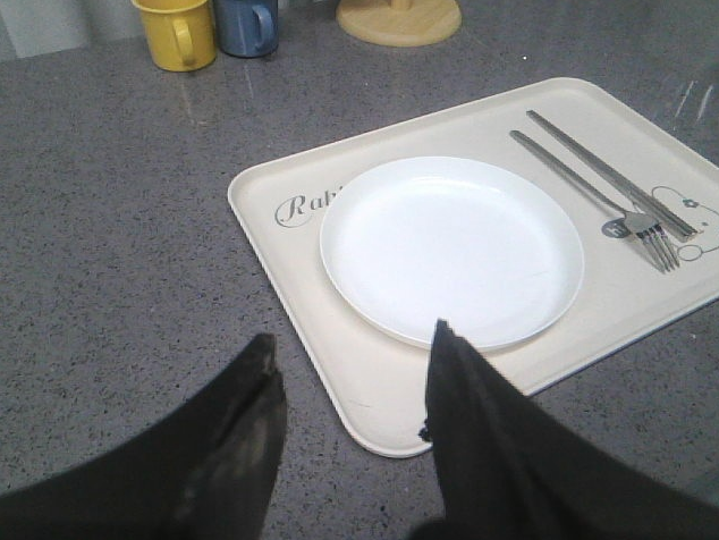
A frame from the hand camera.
(1) For the point at (x=485, y=261) and the point at (x=128, y=477), how much farther from the camera is the first?
Solution: 33.0 centimeters
(2) Camera-to-point at (x=653, y=166) range?
Solution: 47.6 centimeters
(3) What's the camera's distance to the point at (x=307, y=57)?
Solution: 59.8 centimeters
(4) Taking depth into account, what's the distance between the point at (x=485, y=261) and the point at (x=568, y=52)?
Solution: 34.1 centimeters
(5) What's the distance from my viewpoint to the point at (x=608, y=95)?
Solution: 53.9 centimeters
